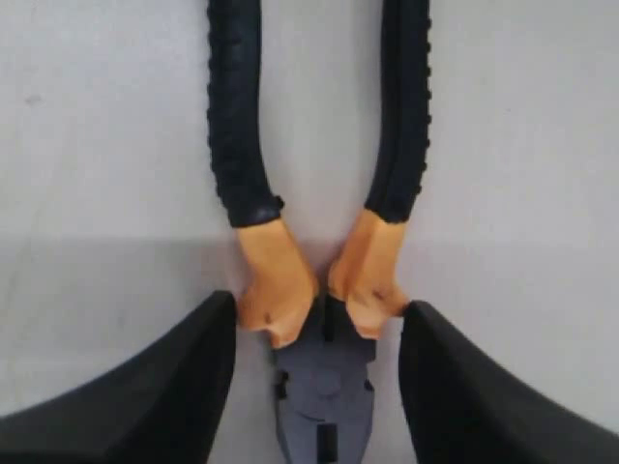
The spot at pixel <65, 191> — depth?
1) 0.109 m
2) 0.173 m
1
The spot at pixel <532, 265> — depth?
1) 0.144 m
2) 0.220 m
1
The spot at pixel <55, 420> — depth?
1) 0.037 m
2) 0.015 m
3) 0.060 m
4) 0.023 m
3
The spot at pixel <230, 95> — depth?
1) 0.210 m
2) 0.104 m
2
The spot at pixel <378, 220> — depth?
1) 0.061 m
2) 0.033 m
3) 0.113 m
3
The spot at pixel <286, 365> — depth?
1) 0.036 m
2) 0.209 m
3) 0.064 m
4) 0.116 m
4
